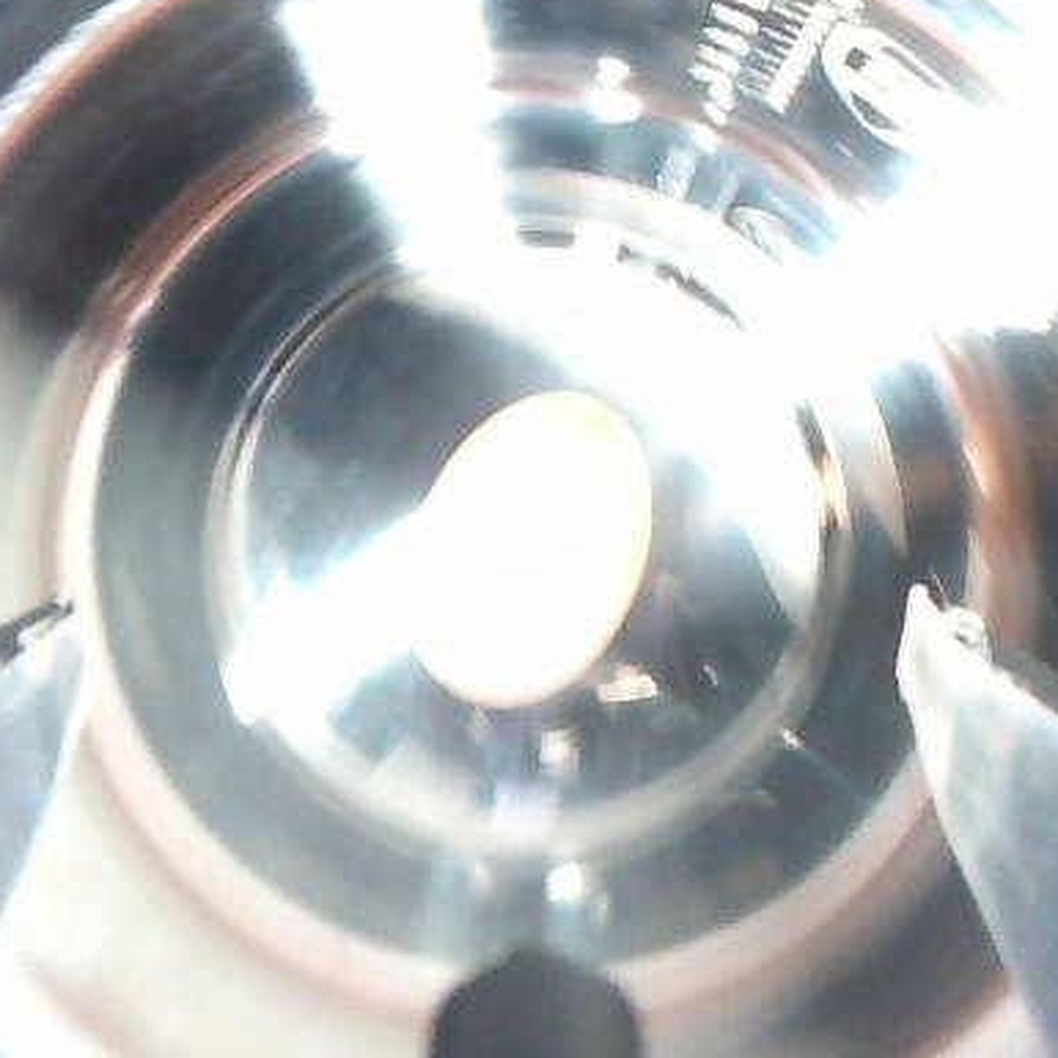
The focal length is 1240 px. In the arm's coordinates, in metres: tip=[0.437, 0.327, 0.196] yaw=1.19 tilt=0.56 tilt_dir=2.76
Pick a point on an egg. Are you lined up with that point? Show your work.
Egg: at (539, 545)
Spot straight below the gripper: (514, 634)
Offset right in the picture ≈ 0.005 m
Offset up in the picture ≈ 0.019 m
Picture right, in the arm's axes = (cos(yaw), sin(yaw)) = (cos(1.19), sin(1.19)) = (0.372, 0.928)
Picture up, in the arm's axes = (-sin(yaw), cos(yaw)) = (-0.928, 0.372)
Move = offset right × picture right + offset up × picture up = 0.005 × (0.372, 0.928) + 0.019 × (-0.928, 0.372) = (-0.016, 0.012) m
Goal = tip + move = (0.437, 0.327) + (-0.016, 0.012) = (0.421, 0.339) m
Distance to move = √((-0.016)² + 0.012²) = 0.02000 m
Lined up (within 0.02 m)? 0.02000 ≥ 0.02, so no
